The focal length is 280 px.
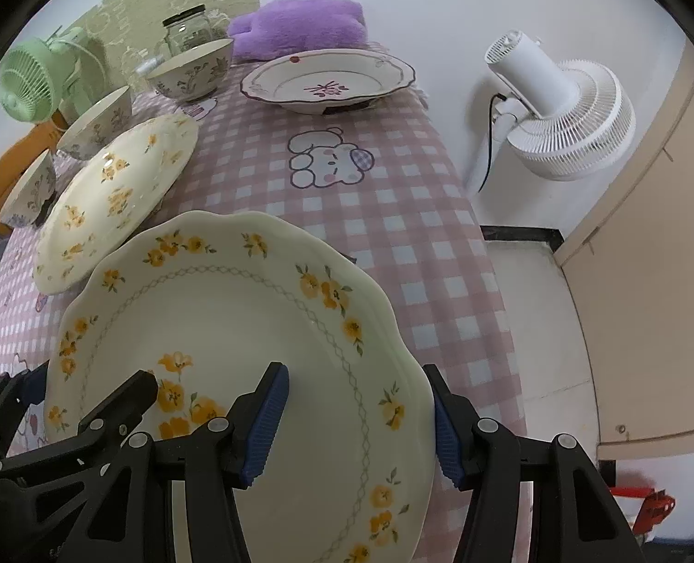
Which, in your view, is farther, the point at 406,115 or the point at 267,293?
the point at 406,115

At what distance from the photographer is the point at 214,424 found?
0.072 meters

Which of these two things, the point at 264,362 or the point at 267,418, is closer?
the point at 267,418

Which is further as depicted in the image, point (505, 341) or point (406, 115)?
point (406, 115)

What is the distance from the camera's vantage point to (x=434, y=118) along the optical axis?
1.838 feet

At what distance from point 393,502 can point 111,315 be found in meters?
0.172

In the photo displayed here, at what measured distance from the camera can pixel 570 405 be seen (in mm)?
716

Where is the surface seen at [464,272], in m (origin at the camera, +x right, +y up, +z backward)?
(0.067, 0.006, -0.152)

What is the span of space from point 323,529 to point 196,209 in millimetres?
212

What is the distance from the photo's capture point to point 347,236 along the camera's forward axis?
16.6 centimetres

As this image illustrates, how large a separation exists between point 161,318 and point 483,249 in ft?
0.630

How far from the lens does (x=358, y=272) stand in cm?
11.4

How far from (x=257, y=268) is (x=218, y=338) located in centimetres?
4.0

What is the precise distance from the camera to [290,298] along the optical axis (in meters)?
0.129

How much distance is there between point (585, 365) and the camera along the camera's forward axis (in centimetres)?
77.5

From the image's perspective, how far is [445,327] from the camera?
138 millimetres

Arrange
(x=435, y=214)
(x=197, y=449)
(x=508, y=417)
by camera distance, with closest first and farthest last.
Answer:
(x=197, y=449) → (x=508, y=417) → (x=435, y=214)

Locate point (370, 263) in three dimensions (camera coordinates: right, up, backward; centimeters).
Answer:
(1.3, 1.0, -15.6)

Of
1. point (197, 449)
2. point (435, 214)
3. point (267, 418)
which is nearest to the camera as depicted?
point (197, 449)

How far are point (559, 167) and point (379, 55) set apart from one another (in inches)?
12.65

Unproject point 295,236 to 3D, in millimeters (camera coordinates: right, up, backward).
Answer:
(-23, 20, -123)

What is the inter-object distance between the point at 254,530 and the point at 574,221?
1.296 m

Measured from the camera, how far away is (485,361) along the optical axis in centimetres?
12.8
